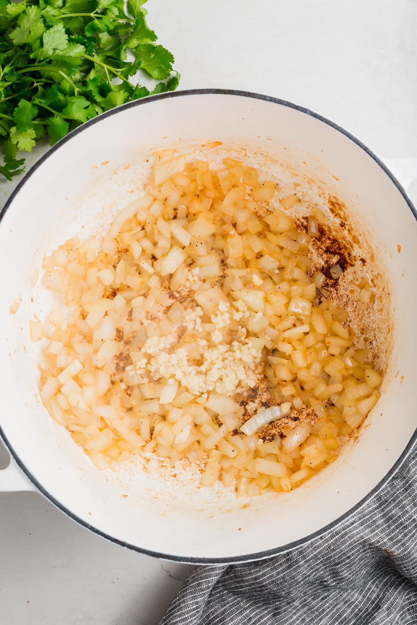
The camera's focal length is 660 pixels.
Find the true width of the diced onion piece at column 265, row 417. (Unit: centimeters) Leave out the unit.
1.0
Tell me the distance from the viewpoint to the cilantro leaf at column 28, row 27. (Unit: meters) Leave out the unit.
0.371
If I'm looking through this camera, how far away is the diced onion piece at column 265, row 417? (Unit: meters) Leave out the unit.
0.428
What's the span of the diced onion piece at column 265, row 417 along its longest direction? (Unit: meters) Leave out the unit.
0.036
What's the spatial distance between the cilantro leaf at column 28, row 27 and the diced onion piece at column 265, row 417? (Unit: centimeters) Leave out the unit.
27.5
